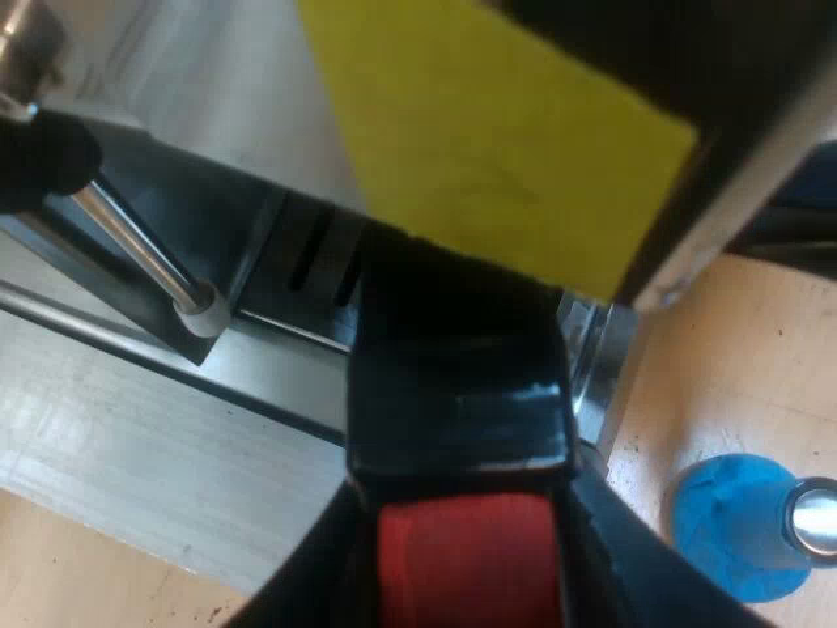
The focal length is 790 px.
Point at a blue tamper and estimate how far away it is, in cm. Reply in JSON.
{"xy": [739, 523], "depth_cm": 25.4}
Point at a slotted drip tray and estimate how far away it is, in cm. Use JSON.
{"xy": [314, 255], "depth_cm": 25.8}
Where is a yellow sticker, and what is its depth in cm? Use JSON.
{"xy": [510, 144], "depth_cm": 5.7}
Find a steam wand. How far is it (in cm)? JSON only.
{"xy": [131, 249], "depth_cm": 17.9}
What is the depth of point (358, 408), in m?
0.090
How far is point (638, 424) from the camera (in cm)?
29.7
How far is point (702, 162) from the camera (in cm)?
5.1
